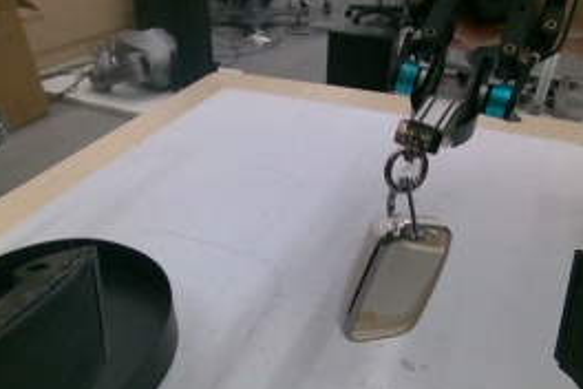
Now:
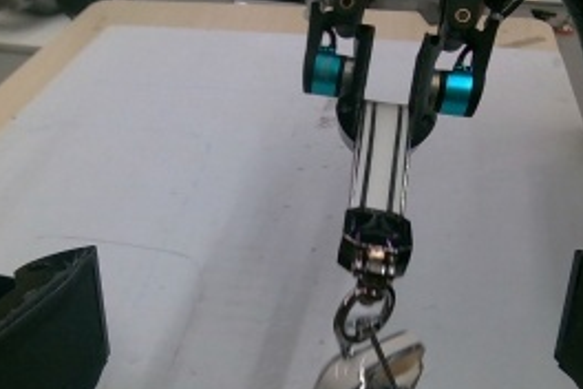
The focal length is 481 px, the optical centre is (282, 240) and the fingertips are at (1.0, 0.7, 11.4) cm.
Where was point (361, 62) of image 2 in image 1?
[432, 70]
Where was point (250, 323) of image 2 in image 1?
[317, 320]
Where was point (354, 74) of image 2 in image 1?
[427, 77]
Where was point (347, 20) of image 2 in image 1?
[428, 45]
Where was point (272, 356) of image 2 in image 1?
[334, 348]
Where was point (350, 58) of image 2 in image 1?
[425, 68]
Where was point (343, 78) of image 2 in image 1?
[418, 80]
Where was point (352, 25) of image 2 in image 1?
[430, 49]
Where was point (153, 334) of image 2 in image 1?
[232, 315]
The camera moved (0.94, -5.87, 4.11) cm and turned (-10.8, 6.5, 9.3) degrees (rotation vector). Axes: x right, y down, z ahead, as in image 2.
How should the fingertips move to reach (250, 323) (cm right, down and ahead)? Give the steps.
Same point in image 1: (317, 320)
Lens distortion: small
Corrected for the turn = (317, 320) rotated by (10.8, -6.5, -9.3) degrees = (267, 227)
Shift in y = 227 − 323 = -96 px
Pixels from centre = 227 − 240 = -13 px
Depth = (focal length × move down − pixels from centre × move ahead) / shift = (481 × (-5.87) − (-13) × 4.11) / (-96) = (-2823.47 − (-53.43)) / (-96) = -2770.04 / (-96) = 28.9 cm
Right of the camera = (x − centre x) × depth / focal length = (250 − 282) × 28.9 / 481 = -1.9 cm
Down from the camera = (y − centre y) × depth / focal length = (323 − 240) × 28.9 / 481 = 5.0 cm
From the fingertips = (right, down, depth) − fingertips = (-1.9, 5.0, 28.9) − (1.0, 0.7, 11.4) = (-2.9, 4.3, 17.5) cm
Would closing now pinch that exact spot? no
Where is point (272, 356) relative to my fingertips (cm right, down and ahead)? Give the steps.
Same point in image 1: (334, 348)
Lens distortion: small
Corrected for the turn = (334, 348) rotated by (10.8, -6.5, -9.3) degrees = (288, 250)
Shift in y = 250 − 356 = -106 px
Pixels from centre = 250 − 240 = 10 px
Depth = (focal length × move down − pixels from centre × move ahead) / shift = (481 × (-5.87) − 10 × 4.11) / (-106) = (-2823.47 − 41.1) / (-106) = -2864.57 / (-106) = 27.0 cm
Right of the camera = (x − centre x) × depth / focal length = (272 − 282) × 27.0 / 481 = -0.6 cm
Down from the camera = (y − centre y) × depth / focal length = (356 − 240) × 27.0 / 481 = 6.5 cm
From the fingertips = (right, down, depth) − fingertips = (-0.6, 6.5, 27.0) − (1.0, 0.7, 11.4) = (-1.6, 5.8, 15.6) cm
Would closing now pinch that exact spot? no
